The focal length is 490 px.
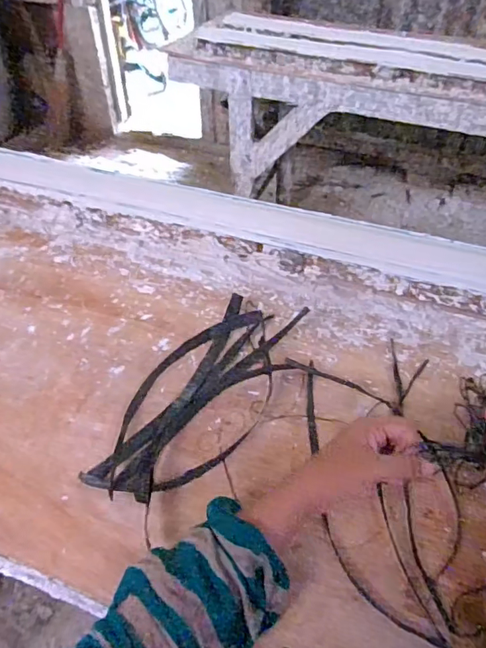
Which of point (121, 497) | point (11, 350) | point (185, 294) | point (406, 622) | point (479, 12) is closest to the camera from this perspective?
point (406, 622)

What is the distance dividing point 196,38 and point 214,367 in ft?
4.135

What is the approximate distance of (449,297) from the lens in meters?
0.669

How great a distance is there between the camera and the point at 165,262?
0.744 metres

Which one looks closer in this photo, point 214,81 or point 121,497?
point 121,497

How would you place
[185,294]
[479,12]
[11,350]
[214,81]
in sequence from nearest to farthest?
[11,350] → [185,294] → [214,81] → [479,12]

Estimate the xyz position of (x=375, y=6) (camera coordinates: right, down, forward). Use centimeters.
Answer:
(58.0, -138.7, 216.0)

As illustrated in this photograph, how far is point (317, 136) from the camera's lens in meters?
2.584

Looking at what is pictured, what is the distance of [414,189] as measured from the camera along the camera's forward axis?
2523 mm

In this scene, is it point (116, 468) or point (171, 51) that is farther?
point (171, 51)

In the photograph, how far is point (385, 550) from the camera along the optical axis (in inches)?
17.52

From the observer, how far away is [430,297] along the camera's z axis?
0.683m

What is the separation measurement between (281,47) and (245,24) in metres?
0.198

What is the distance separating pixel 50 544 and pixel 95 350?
0.239 meters

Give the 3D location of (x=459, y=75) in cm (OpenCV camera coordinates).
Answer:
(55.8, -64.0, 127.6)

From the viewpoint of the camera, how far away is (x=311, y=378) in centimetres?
58.2

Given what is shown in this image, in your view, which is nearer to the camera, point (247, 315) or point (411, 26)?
point (247, 315)

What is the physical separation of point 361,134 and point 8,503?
244.7cm

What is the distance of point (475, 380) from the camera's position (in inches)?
23.19

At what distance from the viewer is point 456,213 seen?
2.446m

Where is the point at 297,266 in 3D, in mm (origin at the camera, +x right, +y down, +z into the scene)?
(80, -84, 721)

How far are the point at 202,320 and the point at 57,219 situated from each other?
338 millimetres

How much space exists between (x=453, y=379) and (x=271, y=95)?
1.151 metres
